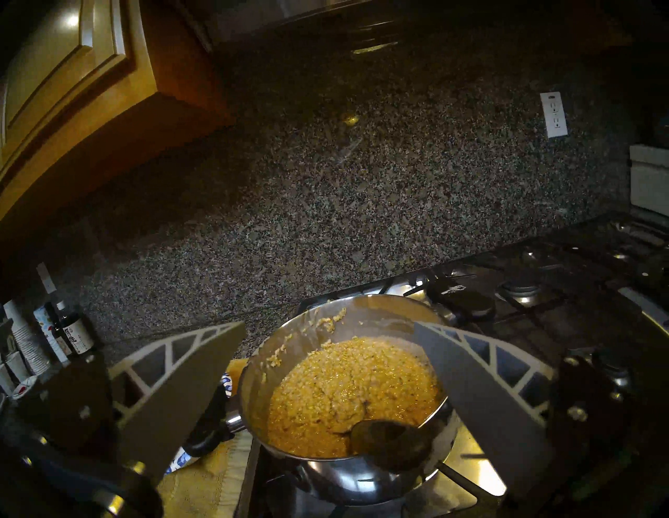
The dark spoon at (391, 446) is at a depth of 13.6 centimetres.
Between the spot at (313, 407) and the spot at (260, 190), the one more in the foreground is the spot at (313, 407).
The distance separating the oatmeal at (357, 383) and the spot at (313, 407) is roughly 5.1 centimetres.
